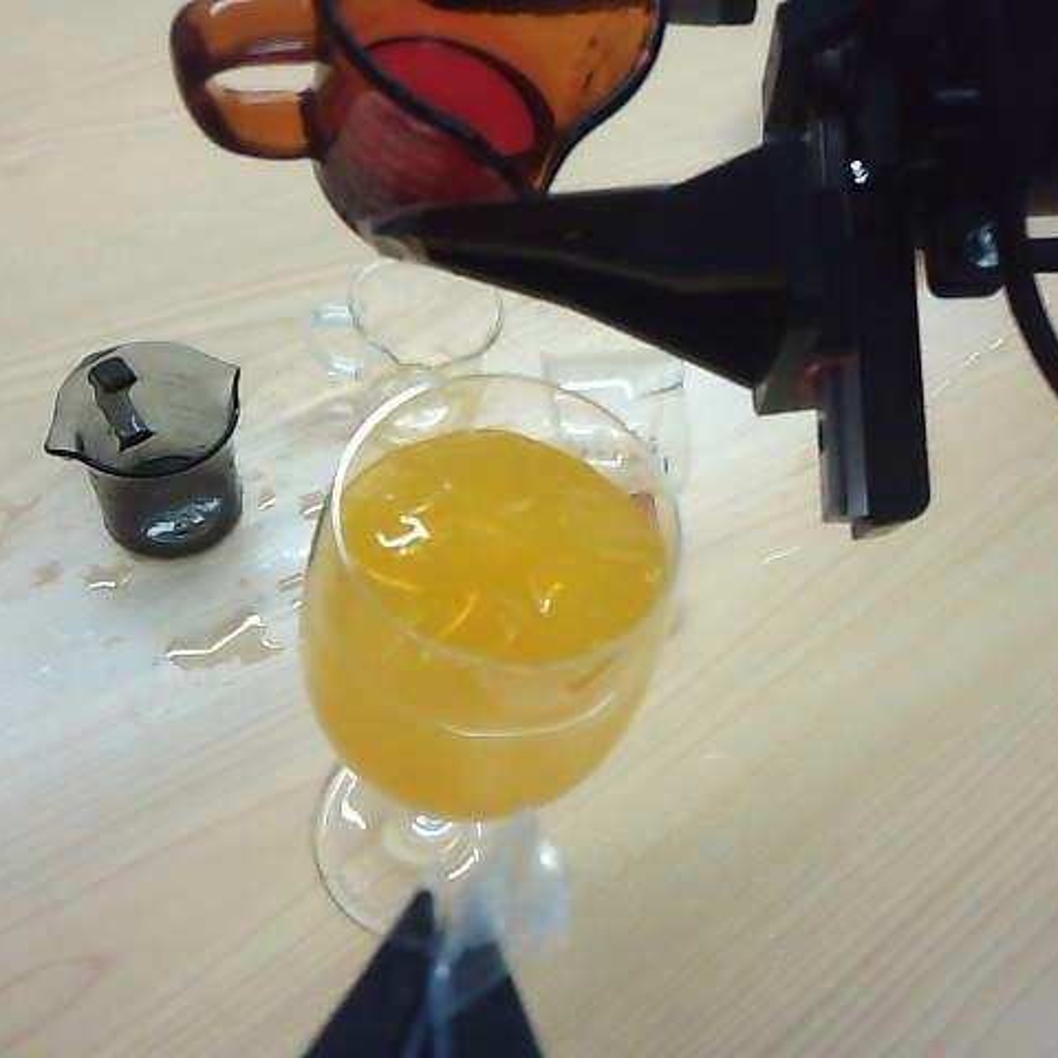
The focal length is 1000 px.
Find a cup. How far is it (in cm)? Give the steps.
Location: (441, 100)
Endpoints: (190, 112), (611, 112)
Span in pixels = 611 − 190 = 421 px
Physical span ≈ 7.3 cm
Distance = focal length × physical span / span in pixels = 1000 × 7.3 / 421 = 17.3 cm
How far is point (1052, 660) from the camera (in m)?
0.431
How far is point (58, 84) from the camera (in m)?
0.513
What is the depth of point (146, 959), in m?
0.311
